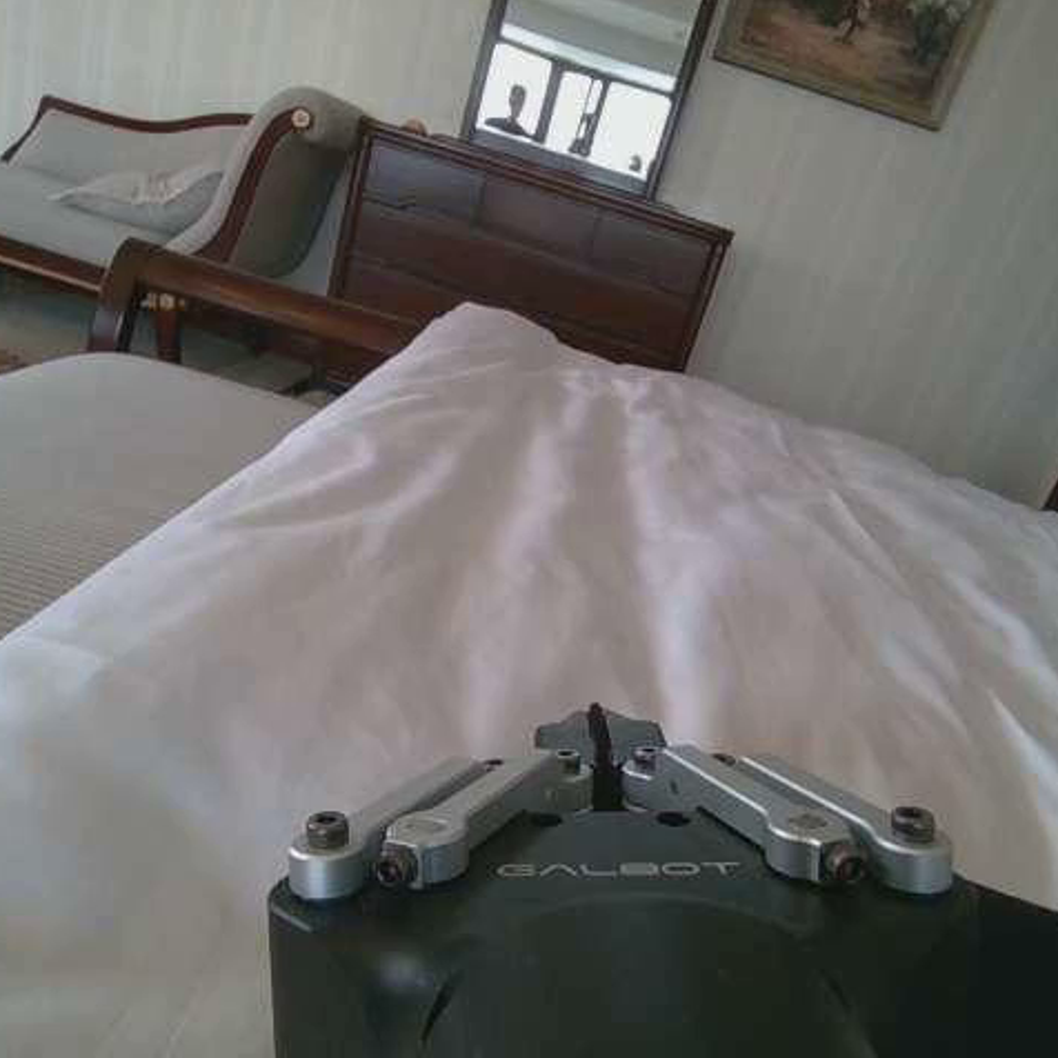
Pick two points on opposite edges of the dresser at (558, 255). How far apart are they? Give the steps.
Real span ≈ 113.1 cm
Edges: (347, 210), (712, 289)
Span in the image = √((712 - 347)² + (289 - 210)²) = 373 px
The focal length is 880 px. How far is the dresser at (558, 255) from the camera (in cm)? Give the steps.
Distance from the camera = focal length × real span / span in the image = 880 × 113.1 / 373 = 266.8 cm
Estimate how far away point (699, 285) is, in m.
2.67
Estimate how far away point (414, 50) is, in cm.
290.3
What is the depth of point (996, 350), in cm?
315.7
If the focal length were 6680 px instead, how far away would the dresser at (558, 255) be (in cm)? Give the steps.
Distance from the camera = focal length × real span / span in the image = 6680 × 113.1 / 373 = 2025.5 cm
